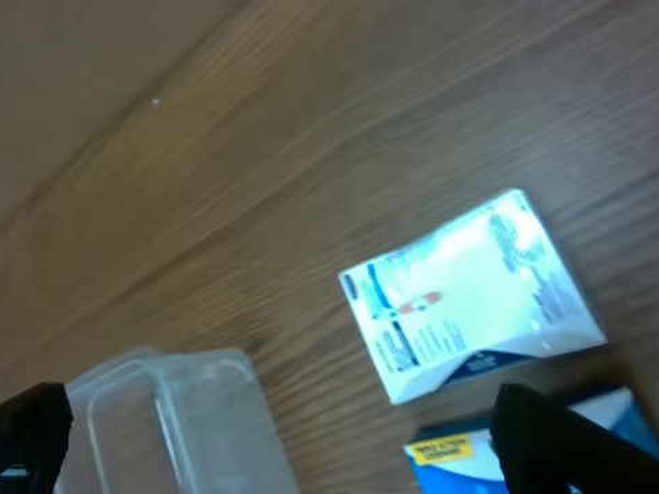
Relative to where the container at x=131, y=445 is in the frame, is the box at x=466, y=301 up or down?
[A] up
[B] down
[A]
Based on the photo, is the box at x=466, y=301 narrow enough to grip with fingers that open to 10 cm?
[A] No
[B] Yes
[B]
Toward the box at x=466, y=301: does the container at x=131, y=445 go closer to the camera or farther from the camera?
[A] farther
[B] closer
[B]
